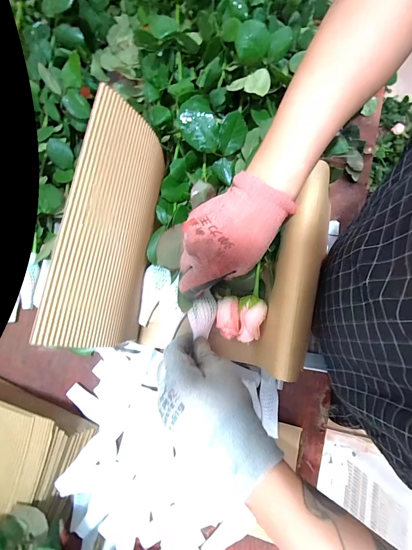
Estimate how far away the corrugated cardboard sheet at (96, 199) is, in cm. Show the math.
Opposite edges: (115, 91), (46, 348)
Physical size: about 25.1 cm
Apparent size = sqrt((115 - 46)^2 + (348 - 91)^2) = 266 px
Focal length: about 290 px
Depth = focal length * physical size / apparent size = 290 * 25.1 / 266 = 27.4 cm
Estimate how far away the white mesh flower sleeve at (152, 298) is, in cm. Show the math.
Opposite edges: (156, 265), (144, 326)
Physical size: about 7.1 cm
Apparent size = sqrt((156 - 144)^2 + (326 - 265)^2) = 62 px
Depth = focal length * physical size / apparent size = 290 * 7.1 / 62 = 33.2 cm
